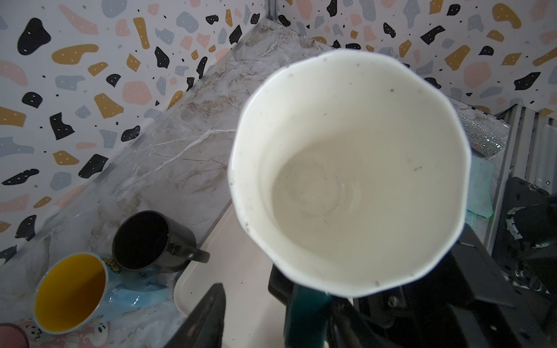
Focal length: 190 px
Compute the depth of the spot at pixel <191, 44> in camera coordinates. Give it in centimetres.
48.7 centimetres.
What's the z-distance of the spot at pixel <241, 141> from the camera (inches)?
2.9 inches.
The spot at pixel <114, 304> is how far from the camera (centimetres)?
24.6 centimetres.
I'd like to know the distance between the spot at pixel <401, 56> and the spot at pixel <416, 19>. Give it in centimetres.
8.3 centimetres.
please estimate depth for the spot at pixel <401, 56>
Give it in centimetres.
55.8 centimetres.
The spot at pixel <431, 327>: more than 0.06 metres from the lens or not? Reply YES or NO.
YES.
